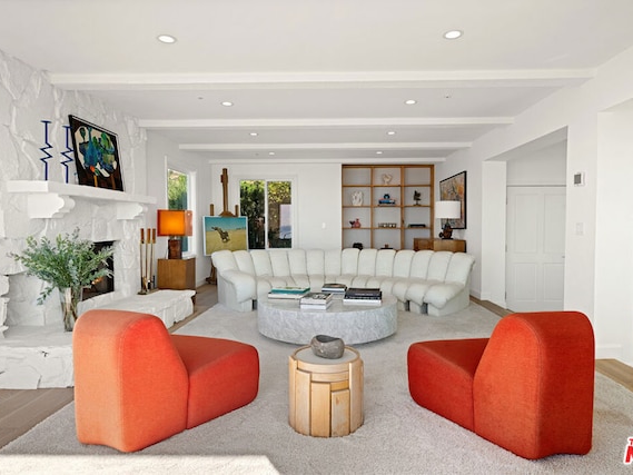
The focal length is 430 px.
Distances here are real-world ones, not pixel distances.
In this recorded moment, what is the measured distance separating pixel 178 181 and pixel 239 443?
5.93 meters

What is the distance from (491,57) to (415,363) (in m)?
2.50

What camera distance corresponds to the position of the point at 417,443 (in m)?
2.25

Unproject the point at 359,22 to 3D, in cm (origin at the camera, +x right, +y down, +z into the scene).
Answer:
(29, -144, 287)

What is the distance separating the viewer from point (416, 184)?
940cm

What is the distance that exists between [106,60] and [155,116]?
1.89m

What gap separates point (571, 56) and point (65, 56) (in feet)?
13.4

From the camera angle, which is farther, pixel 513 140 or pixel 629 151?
pixel 513 140

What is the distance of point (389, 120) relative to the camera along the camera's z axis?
5434 mm

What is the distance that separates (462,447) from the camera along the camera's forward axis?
2.19 meters

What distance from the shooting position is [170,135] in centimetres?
644

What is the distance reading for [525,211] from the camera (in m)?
6.63

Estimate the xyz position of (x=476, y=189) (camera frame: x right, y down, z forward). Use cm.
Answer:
(255, -76, 679)

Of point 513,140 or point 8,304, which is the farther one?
point 513,140

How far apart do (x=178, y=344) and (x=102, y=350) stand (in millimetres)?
732

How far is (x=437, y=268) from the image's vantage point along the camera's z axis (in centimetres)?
584

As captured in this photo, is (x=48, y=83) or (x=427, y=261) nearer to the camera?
(x=48, y=83)

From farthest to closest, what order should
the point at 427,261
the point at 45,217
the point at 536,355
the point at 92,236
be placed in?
the point at 427,261
the point at 92,236
the point at 45,217
the point at 536,355

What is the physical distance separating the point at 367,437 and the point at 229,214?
655 cm

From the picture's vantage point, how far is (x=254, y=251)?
6.34 metres

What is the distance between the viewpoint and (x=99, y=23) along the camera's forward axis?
2910mm

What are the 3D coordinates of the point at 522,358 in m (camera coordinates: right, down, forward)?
(0.97, 0.57, 2.00)

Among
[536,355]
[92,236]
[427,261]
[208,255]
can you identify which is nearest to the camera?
[536,355]
